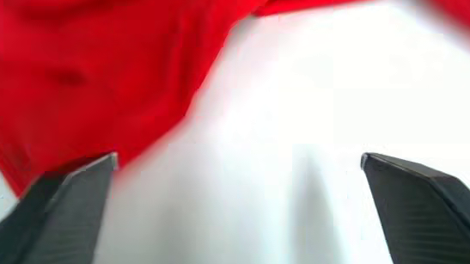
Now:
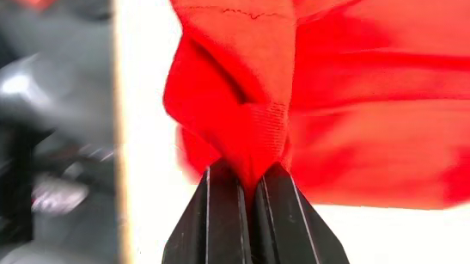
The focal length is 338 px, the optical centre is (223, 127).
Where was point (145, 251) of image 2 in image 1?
out of view
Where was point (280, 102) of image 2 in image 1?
moved
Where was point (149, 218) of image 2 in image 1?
out of view
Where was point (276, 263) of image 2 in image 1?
on the gripper
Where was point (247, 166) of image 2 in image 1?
moved
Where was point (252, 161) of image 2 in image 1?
moved
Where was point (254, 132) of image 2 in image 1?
moved
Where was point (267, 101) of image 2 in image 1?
moved
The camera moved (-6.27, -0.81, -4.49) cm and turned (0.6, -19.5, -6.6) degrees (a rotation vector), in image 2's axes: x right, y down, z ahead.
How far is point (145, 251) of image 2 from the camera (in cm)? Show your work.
Match in image 1: out of view, so can't triangulate
Estimated depth ≈ 17.2 cm
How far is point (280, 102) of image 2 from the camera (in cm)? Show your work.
Match in image 1: it moved, so can't triangulate
Estimated depth ≈ 8.7 cm
